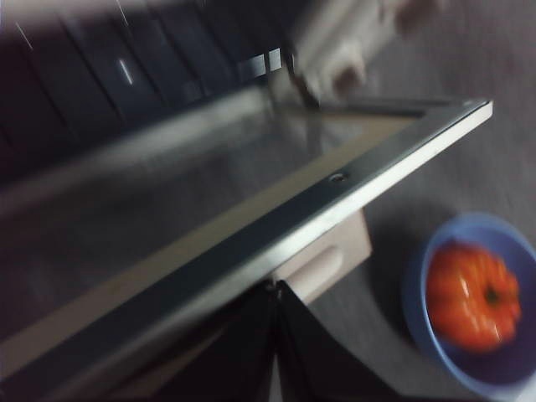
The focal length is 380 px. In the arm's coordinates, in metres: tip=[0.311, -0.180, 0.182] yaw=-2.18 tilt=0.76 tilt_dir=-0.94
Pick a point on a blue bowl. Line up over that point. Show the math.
Blue bowl: at (497, 374)
Going straight down, the gripper lands at: (211, 318)
Error right in the image ≈ 0.223 m
Error up in the image ≈ -0.041 m
Image right, in the arm's axes = (cos(yaw), sin(yaw)) = (cos(-2.18), sin(-2.18)) = (-0.572, -0.820)
Image up, in the arm's axes = (-sin(yaw), cos(yaw)) = (0.820, -0.572)
Move = error right × image right + error up × image up = 0.223 × (-0.572, -0.820) + (-0.041) × (0.820, -0.572) = (-0.161, -0.159) m
New position = tip + move = (0.311, -0.180) + (-0.161, -0.159) = (0.150, -0.339) m
Distance to move = √((-0.161)² + (-0.159)²) = 0.226 m
Lined up to begin with (within 0.02 m)? 0.226 ≥ 0.02, so no
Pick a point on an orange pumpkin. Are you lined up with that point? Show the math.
Orange pumpkin: at (471, 288)
Going straight down, the gripper lands at: (211, 318)
Error right in the image ≈ 0.185 m
Error up in the image ≈ 0.020 m
Image right, in the arm's axes = (cos(yaw), sin(yaw)) = (cos(-2.18), sin(-2.18)) = (-0.572, -0.820)
Image up, in the arm's axes = (-sin(yaw), cos(yaw)) = (0.820, -0.572)
Move = error right × image right + error up × image up = 0.185 × (-0.572, -0.820) + 0.020 × (0.820, -0.572) = (-0.089, -0.163) m
New position = tip + move = (0.311, -0.180) + (-0.089, -0.163) = (0.222, -0.343) m
Distance to move = √((-0.089)² + (-0.163)²) = 0.186 m
Lined up (within 0.02 m)? 0.186 ≥ 0.02, so no
